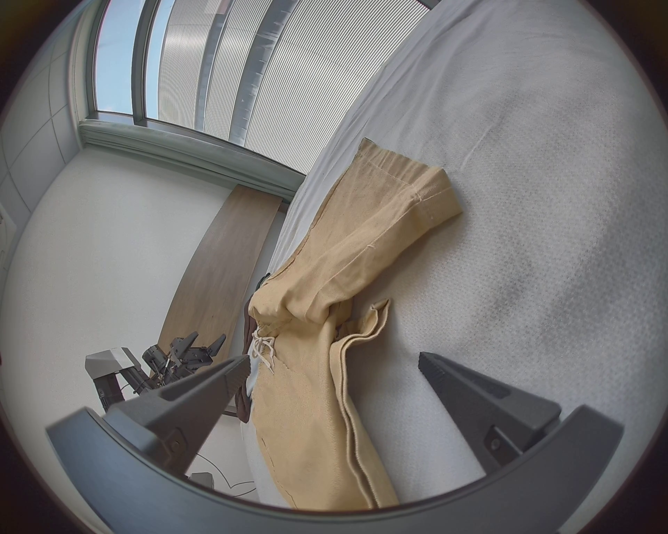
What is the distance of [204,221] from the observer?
1085 millimetres

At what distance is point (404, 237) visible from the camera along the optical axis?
0.092m

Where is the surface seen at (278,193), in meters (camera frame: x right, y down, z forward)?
(-0.417, -0.571, 1.297)

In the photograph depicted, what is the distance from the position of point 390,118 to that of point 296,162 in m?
1.165

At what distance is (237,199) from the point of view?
119.5cm

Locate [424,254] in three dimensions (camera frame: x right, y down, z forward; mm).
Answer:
(51, -7, 94)

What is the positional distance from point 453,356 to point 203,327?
108.5cm

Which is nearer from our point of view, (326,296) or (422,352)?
(422,352)

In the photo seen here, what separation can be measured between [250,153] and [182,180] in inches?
24.52

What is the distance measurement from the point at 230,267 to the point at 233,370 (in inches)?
42.77

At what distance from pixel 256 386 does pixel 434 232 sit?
16.58 inches

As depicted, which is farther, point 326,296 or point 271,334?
point 271,334

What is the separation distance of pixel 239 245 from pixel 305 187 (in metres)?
0.561

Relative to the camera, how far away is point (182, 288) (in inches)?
32.56

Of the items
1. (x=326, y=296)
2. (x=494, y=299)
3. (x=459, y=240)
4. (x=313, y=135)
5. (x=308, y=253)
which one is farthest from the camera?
(x=313, y=135)

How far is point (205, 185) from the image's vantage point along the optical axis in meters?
1.184

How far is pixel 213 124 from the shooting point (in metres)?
0.921

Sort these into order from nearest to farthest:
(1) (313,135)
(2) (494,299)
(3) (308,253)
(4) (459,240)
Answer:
(2) (494,299) → (4) (459,240) → (3) (308,253) → (1) (313,135)

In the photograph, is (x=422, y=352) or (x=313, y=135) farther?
(x=313, y=135)

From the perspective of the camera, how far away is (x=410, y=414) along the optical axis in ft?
0.217

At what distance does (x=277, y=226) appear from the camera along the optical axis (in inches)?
51.01

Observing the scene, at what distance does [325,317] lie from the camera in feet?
0.428

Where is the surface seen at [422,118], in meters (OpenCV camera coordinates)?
(0.085, -0.141, 0.129)
